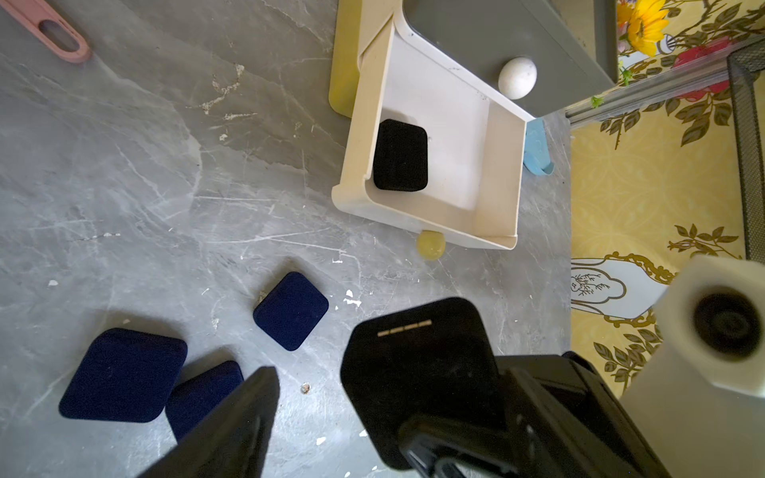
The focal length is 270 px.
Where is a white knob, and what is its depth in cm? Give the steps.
Position in the image: (519, 72)
Edges: (501, 70), (533, 86)
Apparent size = sqrt((533 - 501)^2 + (86 - 70)^2) = 36 px
Actual size ≈ 2.9 cm
Distance from the camera = focal length * actual size / apparent size = 270 * 2.9 / 36 = 21.8 cm
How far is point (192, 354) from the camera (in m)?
0.235
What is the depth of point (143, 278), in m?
0.220
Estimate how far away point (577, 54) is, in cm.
21.5
